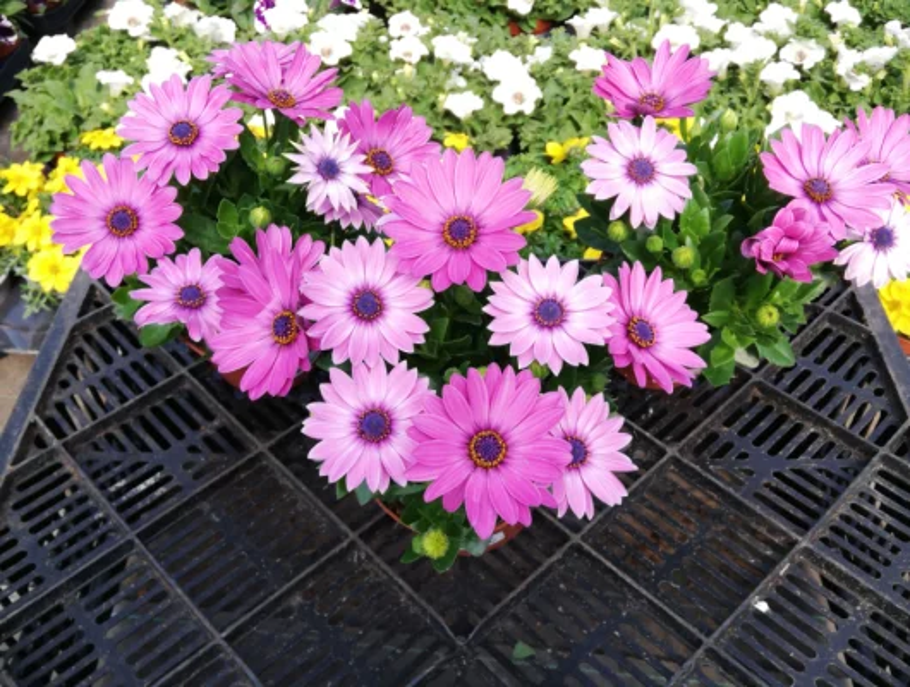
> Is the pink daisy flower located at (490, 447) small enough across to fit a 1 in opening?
no
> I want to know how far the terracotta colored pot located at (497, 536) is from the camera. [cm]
Around 80.5 cm.
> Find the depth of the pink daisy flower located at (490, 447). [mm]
Maybe 678 mm.
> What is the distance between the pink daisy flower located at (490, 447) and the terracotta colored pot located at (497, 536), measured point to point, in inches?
They're about 5.6 in apart.
